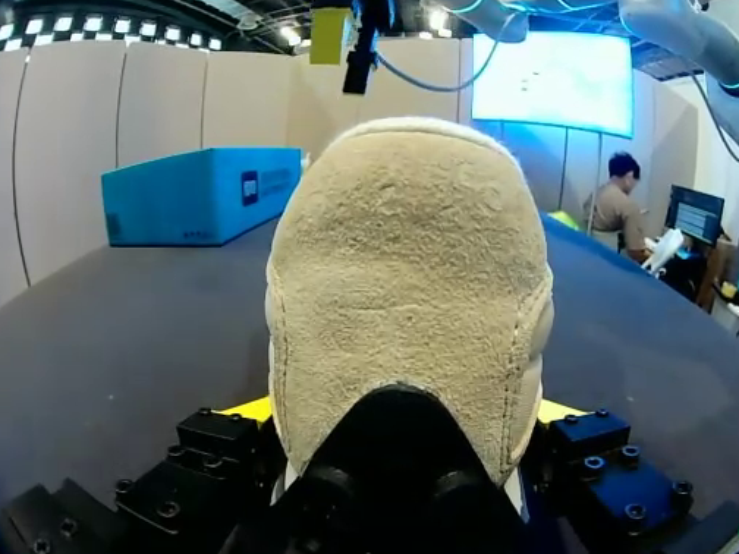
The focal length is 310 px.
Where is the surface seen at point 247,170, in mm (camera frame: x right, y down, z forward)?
(-204, -172, 461)

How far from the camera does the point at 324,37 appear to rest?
14.8 centimetres

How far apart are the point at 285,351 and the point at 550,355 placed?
0.176 meters

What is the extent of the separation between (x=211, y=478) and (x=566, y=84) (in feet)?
6.741

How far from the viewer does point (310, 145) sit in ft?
8.188

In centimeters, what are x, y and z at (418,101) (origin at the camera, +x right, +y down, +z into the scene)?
(33.7, -132.4, 205.4)

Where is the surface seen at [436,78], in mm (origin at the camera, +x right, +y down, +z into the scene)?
(452, -1480, 1925)

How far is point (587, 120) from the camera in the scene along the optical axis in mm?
1272

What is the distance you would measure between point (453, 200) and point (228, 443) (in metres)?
0.089

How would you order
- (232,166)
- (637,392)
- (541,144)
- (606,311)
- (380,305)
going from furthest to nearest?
1. (541,144)
2. (232,166)
3. (606,311)
4. (637,392)
5. (380,305)

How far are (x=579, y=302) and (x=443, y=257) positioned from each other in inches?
10.01

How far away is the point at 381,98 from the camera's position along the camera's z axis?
2.142m

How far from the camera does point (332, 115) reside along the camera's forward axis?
2.336 metres

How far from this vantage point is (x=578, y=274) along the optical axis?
31.8 centimetres

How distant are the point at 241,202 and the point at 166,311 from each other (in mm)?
272

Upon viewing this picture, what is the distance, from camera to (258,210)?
0.520 metres

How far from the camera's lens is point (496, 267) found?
75 millimetres

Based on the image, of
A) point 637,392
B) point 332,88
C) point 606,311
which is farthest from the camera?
point 332,88

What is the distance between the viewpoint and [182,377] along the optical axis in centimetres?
15.8

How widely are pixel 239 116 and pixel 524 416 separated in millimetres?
2809

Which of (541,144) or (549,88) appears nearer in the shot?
(549,88)

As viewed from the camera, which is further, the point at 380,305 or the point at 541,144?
the point at 541,144

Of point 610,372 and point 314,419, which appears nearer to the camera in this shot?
point 314,419
